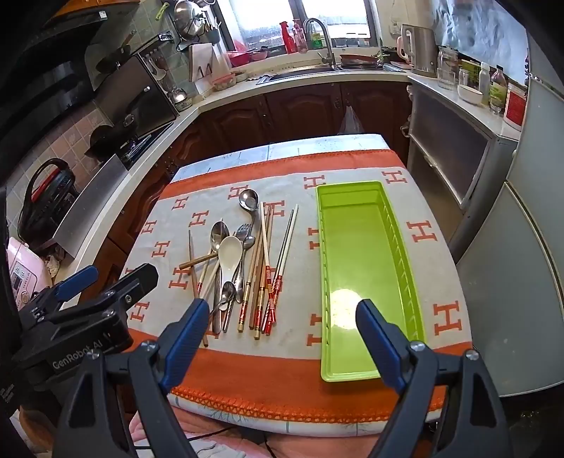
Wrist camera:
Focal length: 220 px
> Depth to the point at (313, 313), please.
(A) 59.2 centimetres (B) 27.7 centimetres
B
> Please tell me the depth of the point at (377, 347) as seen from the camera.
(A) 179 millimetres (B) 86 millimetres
B
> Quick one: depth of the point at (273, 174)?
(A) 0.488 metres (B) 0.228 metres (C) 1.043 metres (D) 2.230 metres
A
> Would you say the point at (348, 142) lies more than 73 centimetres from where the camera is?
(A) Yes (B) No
B
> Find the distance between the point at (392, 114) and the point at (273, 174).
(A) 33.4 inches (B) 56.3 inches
A
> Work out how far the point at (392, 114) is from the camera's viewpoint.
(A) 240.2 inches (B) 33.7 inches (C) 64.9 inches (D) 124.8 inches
B
